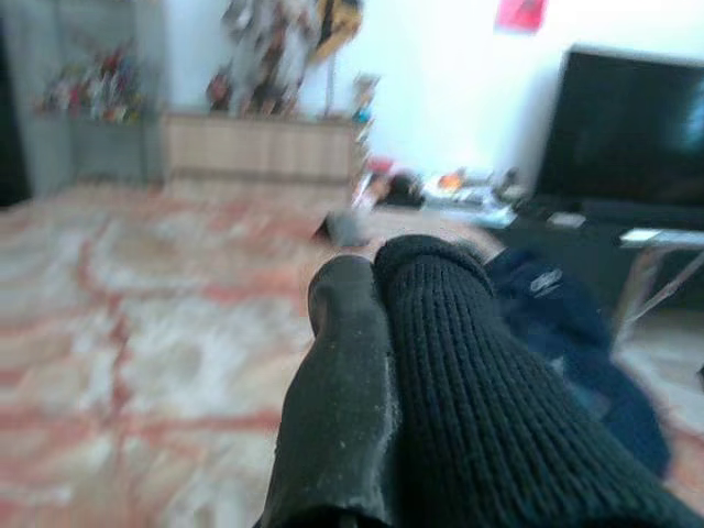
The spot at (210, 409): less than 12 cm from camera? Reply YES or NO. NO
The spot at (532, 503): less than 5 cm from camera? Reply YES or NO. NO
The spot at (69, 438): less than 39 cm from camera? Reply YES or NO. YES
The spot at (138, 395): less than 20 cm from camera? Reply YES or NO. NO
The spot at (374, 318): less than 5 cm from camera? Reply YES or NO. NO
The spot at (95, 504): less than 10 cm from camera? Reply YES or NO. NO
